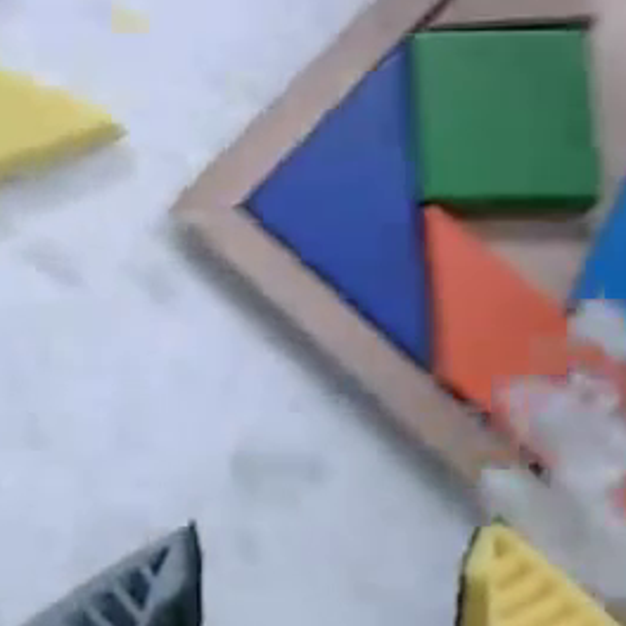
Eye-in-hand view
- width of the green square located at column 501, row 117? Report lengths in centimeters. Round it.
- roughly 3 centimeters
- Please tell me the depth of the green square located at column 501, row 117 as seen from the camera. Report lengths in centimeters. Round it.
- roughly 19 centimeters
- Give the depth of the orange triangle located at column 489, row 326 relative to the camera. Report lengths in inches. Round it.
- roughly 7 inches
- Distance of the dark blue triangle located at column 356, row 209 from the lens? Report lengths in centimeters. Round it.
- roughly 19 centimeters
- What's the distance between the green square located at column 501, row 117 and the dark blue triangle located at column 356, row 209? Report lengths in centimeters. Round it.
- roughly 3 centimeters
